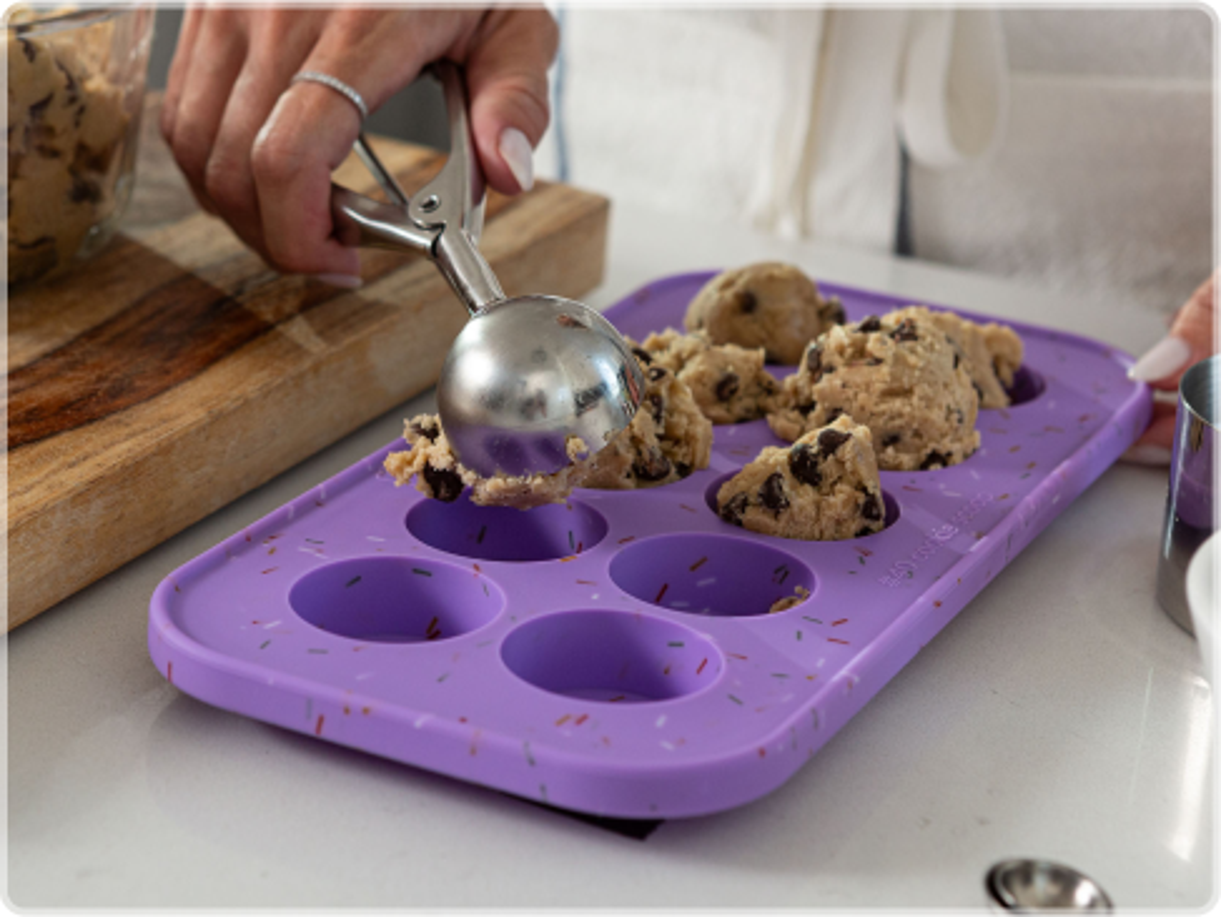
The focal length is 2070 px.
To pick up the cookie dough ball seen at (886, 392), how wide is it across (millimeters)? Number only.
59

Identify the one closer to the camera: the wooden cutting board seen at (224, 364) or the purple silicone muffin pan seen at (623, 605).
purple silicone muffin pan

